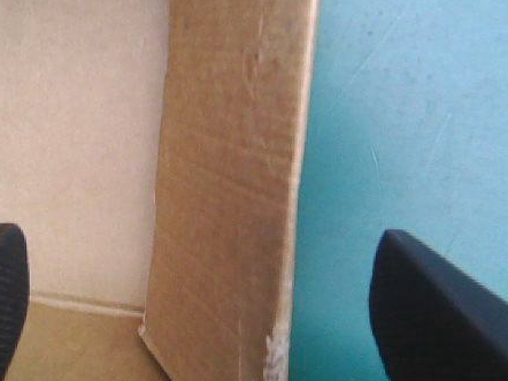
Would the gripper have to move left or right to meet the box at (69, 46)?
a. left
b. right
a
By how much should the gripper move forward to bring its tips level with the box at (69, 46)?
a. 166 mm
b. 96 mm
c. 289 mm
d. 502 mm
a
